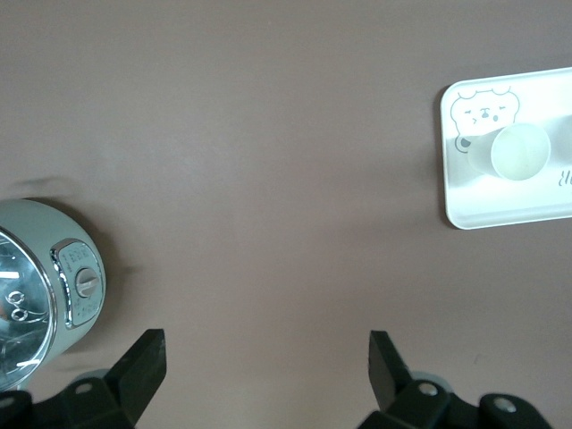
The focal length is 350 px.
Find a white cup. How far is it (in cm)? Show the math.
Position in the image: (513, 152)
Edge pixels: (508, 125), (508, 179)
Span in the image = 179 - 125 = 54 px
Real span ~ 6.9 cm
Distance = focal length * real span / span in the image = 350 * 6.9 / 54 = 44.7 cm
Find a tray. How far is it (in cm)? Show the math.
Position in the image: (479, 106)
Edge pixels: (505, 76), (512, 224)
Span in the image = sqrt((512 - 505)**2 + (224 - 76)**2) = 148 px
Real span ~ 22.1 cm
Distance = focal length * real span / span in the image = 350 * 22.1 / 148 = 52.3 cm
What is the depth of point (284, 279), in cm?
56.0
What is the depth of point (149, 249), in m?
0.56
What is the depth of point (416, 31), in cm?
50.1
